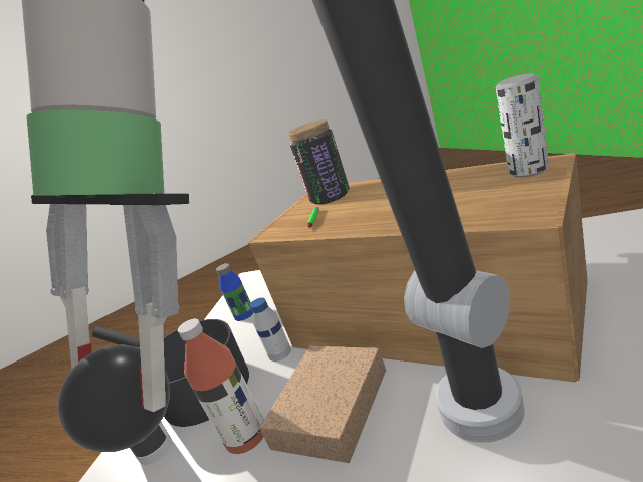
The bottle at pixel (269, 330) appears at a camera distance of 80cm.
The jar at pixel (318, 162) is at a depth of 78cm.
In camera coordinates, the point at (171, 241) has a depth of 25cm.
